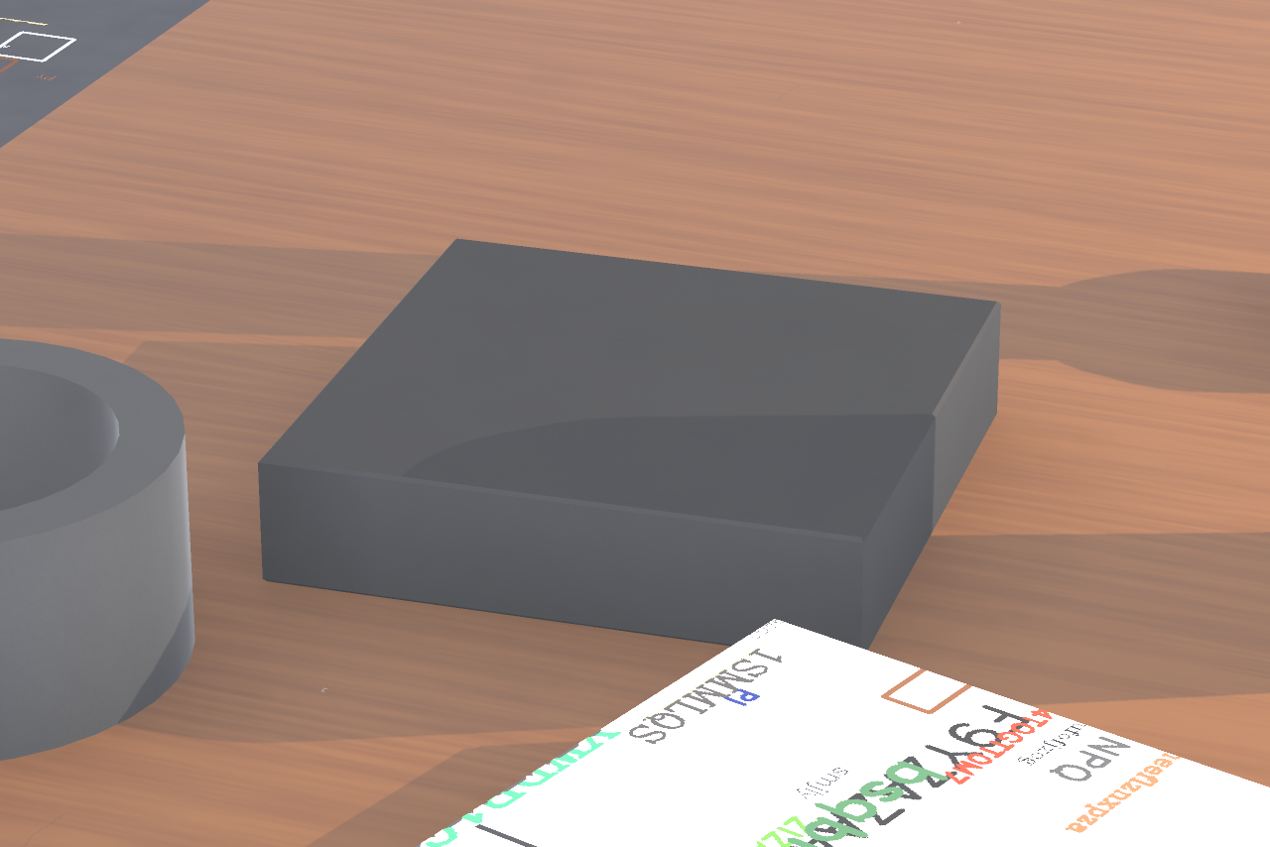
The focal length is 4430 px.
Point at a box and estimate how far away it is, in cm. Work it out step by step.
Pixel: (635, 445)
Edge pixels: (305, 408), (958, 484)
Size in the image = √((958 − 305)² + (484 − 408)²) = 657 px
Actual size ≈ 14.6 cm
Depth = focal length × actual size ÷ size in the image = 4430 × 14.6 ÷ 657 = 98.4 cm
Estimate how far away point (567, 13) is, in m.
1.279
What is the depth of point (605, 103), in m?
1.212
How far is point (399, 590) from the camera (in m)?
0.942
